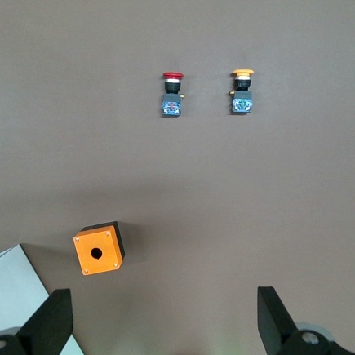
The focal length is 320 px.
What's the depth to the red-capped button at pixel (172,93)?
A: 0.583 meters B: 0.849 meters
A
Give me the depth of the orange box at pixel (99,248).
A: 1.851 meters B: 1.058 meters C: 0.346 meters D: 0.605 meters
D
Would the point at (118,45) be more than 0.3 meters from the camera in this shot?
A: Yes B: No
A
